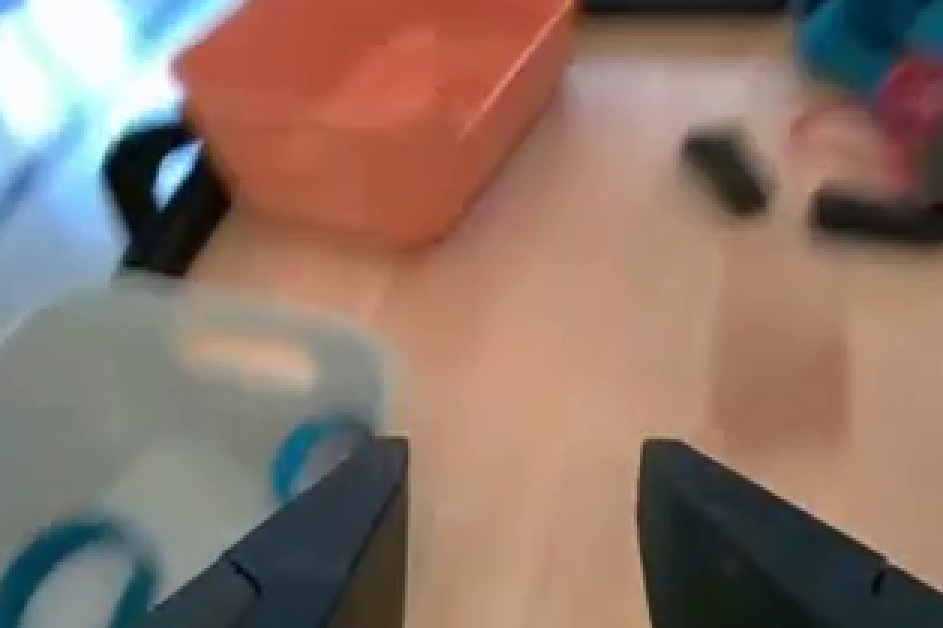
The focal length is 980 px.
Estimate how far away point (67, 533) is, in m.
0.34
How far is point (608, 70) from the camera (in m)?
0.52
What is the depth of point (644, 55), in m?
0.52
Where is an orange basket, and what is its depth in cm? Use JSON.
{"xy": [370, 76], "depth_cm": 54.9}
